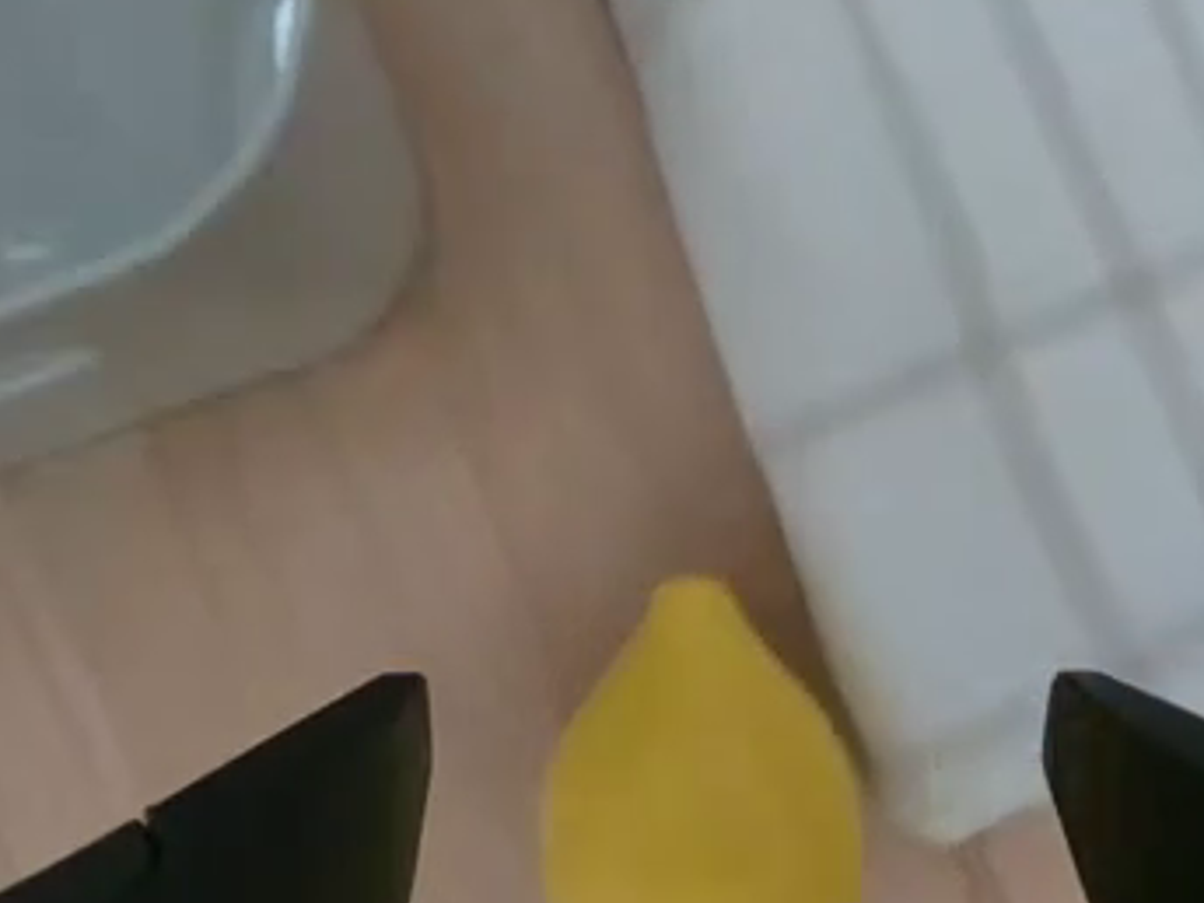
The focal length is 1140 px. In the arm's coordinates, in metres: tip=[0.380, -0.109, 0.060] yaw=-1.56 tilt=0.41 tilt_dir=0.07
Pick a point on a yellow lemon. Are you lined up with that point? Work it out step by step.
Yellow lemon: at (701, 813)
Where the gripper would land: (733, 700)
Gap right in the image: about -0.004 m
Gap up in the image: about -0.015 m
Image right, in the arm's axes = (cos(yaw), sin(yaw)) = (cos(-1.56), sin(-1.56)) = (0.011, -1.000)
Image up, in the arm's axes = (-sin(yaw), cos(yaw)) = (1.000, 0.011)
Move = gap right * image right + gap up * image up = -0.004 * (0.011, -1.000) + (-0.015) * (1.000, 0.011) = (-0.015, 0.004) m
New position = tip + move = (0.380, -0.109) + (-0.015, 0.004) = (0.365, -0.105) m
Length of the move = sqrt((-0.015)^2 + 0.004^2) = 0.016 m
Lined up (within 0.02 m)? 0.016 < 0.02, so yes
